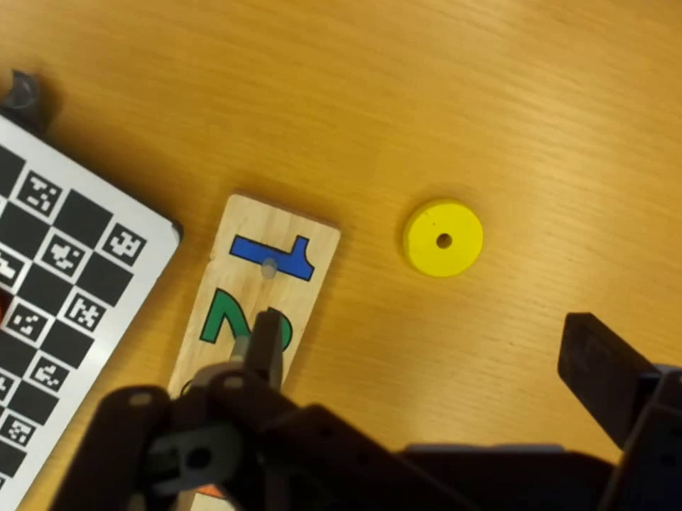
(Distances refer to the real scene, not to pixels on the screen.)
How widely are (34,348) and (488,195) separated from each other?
228mm

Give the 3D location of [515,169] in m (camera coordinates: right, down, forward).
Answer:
(0.082, -0.040, 0.247)

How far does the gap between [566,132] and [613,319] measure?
0.102 metres

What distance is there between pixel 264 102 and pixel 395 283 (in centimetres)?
10.6

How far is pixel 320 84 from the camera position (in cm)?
23.1

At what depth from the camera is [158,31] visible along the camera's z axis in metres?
0.220

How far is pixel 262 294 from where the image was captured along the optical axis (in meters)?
0.246

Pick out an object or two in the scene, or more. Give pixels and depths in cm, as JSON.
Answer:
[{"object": "yellow circle", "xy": [443, 238], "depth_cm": 25.0}]

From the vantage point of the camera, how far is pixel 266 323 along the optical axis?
5.66 inches

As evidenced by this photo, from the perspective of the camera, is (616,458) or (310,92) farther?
(616,458)

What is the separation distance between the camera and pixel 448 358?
0.274 m

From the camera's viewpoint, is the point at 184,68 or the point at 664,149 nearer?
the point at 184,68

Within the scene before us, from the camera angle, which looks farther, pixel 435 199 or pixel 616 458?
pixel 616 458

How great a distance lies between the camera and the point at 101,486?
83 millimetres

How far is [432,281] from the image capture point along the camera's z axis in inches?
10.28

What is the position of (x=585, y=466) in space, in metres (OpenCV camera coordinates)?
(0.043, 0.037, 0.093)

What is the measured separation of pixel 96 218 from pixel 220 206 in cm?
5.4

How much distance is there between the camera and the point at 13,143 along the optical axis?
21.1 cm
